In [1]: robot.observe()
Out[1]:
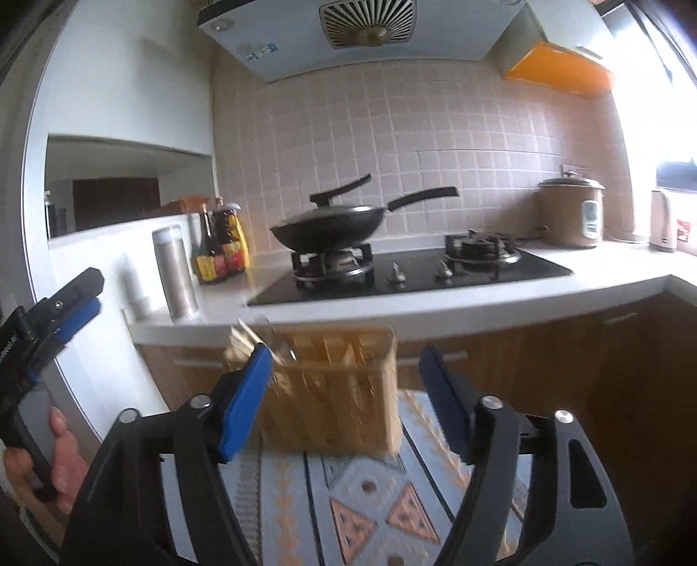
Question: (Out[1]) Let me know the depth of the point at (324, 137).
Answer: 0.890m.

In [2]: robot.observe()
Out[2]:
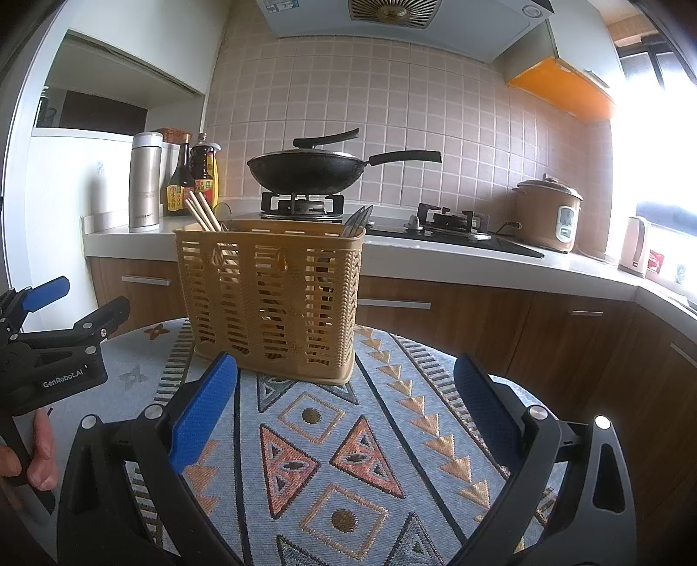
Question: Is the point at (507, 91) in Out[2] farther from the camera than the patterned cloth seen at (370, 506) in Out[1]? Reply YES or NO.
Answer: YES.

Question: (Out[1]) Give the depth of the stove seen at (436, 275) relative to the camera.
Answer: 0.552m.

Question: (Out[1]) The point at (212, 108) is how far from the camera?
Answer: 0.882m.

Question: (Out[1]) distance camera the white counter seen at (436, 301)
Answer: 0.438m.

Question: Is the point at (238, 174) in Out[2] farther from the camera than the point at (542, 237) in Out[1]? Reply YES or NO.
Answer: YES.

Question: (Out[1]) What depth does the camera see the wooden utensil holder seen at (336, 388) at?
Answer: 0.245m.

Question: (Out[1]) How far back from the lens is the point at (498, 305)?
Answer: 0.390m.

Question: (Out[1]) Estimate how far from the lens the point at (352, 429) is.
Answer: 0.266m.

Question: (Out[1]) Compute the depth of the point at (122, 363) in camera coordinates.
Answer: 0.470m.

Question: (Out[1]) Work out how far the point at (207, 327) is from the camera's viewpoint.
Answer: 0.469m.

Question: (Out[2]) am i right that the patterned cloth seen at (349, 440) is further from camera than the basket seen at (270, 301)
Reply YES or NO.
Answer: NO.

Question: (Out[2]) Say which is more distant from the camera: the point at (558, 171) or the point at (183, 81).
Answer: The point at (558, 171).

